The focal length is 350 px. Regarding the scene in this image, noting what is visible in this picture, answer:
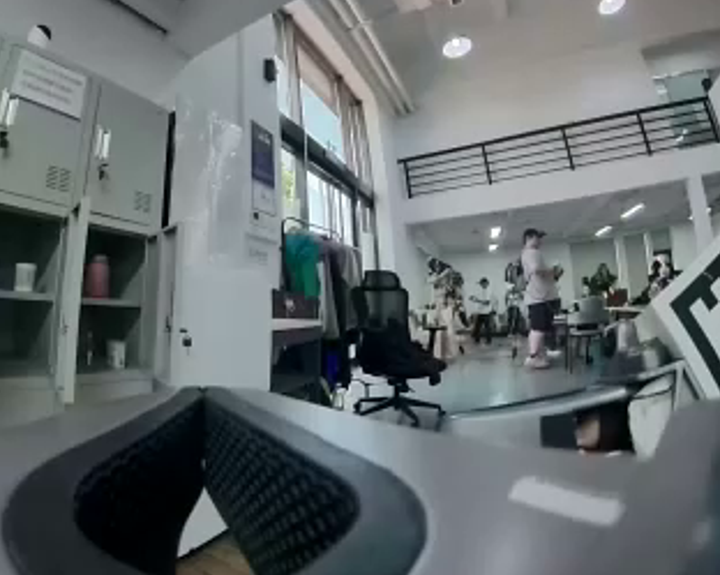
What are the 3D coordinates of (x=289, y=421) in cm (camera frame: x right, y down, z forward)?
(-1.7, 3.7, 9.4)

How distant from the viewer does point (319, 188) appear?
409.6 cm

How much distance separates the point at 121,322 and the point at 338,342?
6.552ft

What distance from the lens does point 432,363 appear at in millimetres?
2764

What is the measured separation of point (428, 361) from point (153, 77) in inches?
104.20

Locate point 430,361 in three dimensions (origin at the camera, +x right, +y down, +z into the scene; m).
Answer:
(0.528, 0.543, 2.787)

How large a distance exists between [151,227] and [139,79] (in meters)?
1.032

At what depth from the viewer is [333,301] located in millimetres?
2708

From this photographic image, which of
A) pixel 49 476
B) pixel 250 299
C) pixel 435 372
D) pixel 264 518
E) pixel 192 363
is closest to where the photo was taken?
pixel 49 476

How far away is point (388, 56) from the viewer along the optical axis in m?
5.562

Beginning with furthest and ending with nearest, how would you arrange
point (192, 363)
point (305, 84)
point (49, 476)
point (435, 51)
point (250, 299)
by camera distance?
1. point (435, 51)
2. point (305, 84)
3. point (250, 299)
4. point (192, 363)
5. point (49, 476)

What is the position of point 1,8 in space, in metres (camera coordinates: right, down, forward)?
(-1.277, -1.088, 0.565)

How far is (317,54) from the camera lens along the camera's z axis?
15.061 feet

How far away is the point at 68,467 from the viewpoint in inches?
2.04

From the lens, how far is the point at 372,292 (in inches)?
124.47

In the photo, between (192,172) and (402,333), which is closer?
(192,172)

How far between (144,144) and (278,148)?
5.795ft

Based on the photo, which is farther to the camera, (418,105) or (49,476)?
(418,105)

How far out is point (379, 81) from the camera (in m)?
6.010

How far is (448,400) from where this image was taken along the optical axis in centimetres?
376.6

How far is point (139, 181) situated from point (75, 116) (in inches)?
11.25

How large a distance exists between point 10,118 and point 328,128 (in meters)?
4.523
